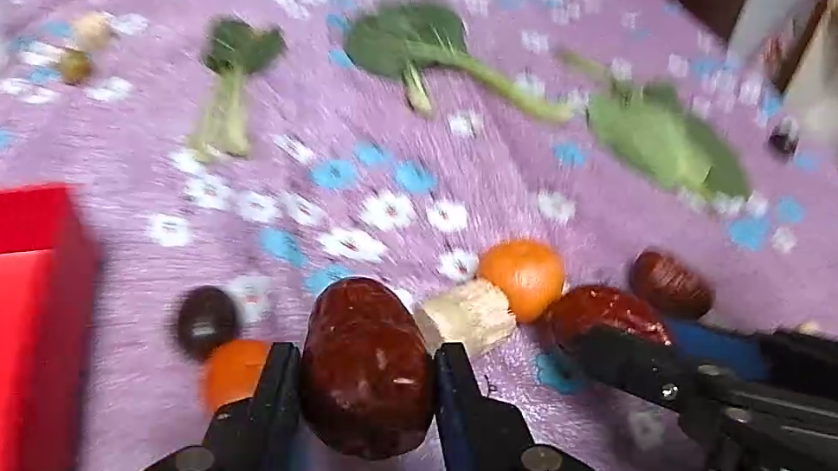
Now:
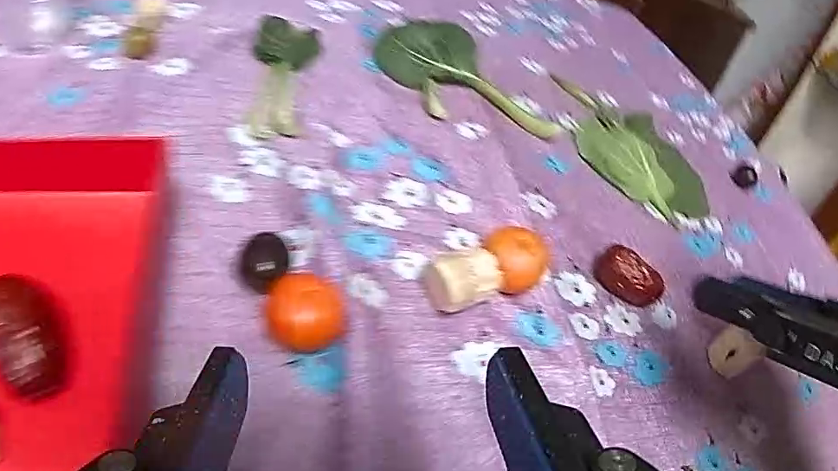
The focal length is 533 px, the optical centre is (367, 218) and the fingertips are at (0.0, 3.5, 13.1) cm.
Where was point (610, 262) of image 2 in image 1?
[644, 273]
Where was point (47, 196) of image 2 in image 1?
out of view
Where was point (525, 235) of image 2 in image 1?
[531, 248]
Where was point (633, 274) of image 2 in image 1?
[672, 286]
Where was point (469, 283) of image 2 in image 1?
[468, 322]
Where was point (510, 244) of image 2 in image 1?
[512, 263]
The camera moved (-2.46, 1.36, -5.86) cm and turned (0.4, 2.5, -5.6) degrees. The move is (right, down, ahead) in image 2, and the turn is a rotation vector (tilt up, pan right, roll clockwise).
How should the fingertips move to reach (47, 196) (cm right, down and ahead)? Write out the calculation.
Same point in image 1: out of view, so can't triangulate
Depth ≈ 23.4 cm
Right of the camera ≈ -16.2 cm
Down from the camera ≈ -1.1 cm
From the fingertips = (right, down, depth) − fingertips = (-16.2, -1.1, 23.4) − (0.0, 3.5, 13.1) = (-16.2, -4.6, 10.3) cm
Between the fingers? no
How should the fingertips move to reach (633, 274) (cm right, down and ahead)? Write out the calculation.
Same point in image 1: (672, 286)
Lens distortion: too large to triangulate
Depth ≈ 27.8 cm
Right of the camera ≈ 15.2 cm
Down from the camera ≈ 3.2 cm
From the fingertips = (right, down, depth) − fingertips = (15.2, 3.2, 27.8) − (0.0, 3.5, 13.1) = (15.2, -0.3, 14.7) cm
Between the fingers? no
